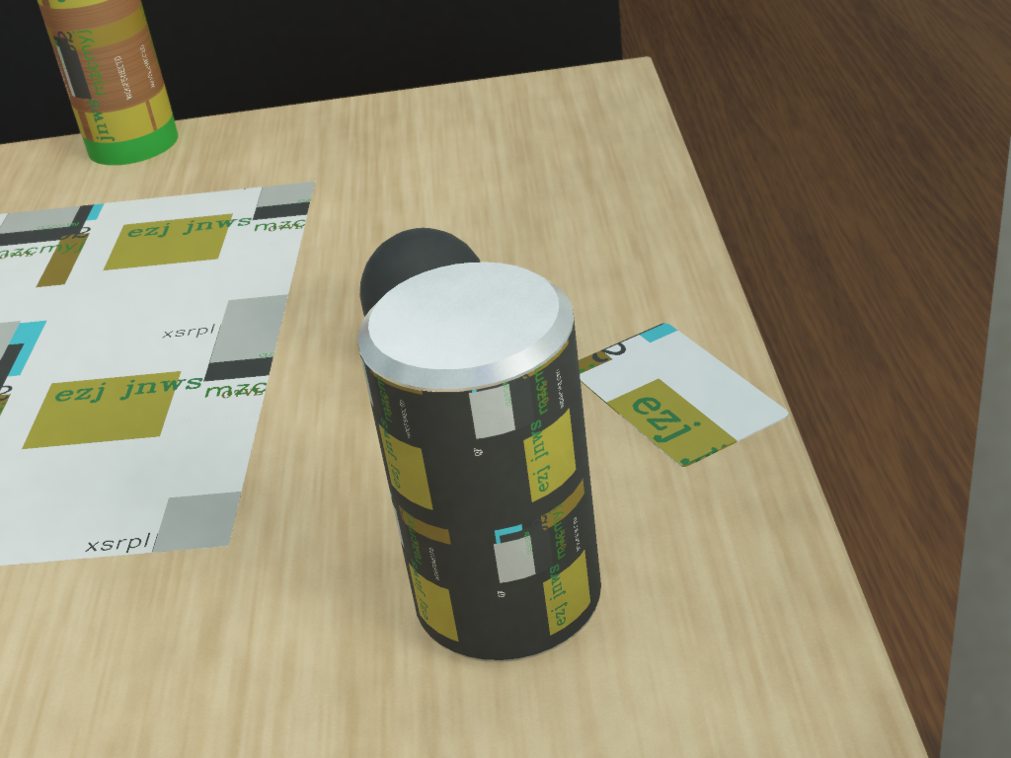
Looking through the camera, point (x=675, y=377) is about 57 cm away.
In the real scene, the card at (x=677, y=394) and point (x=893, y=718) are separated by 18 cm, point to point.
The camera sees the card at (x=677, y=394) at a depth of 56 cm.
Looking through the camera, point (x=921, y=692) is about 135 cm away.
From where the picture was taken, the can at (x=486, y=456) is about 40 cm away.
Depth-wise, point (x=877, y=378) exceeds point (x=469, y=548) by 135 cm.
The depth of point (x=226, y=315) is 66 cm.
